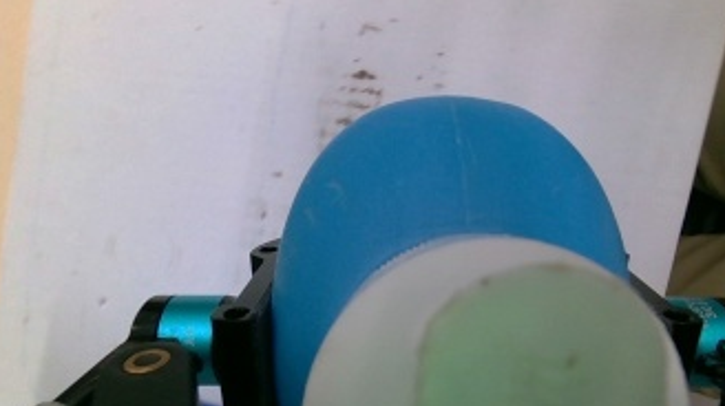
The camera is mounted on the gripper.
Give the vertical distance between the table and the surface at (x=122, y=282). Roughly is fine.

0 inches

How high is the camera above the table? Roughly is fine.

14 inches

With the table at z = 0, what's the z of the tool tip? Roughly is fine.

9 inches

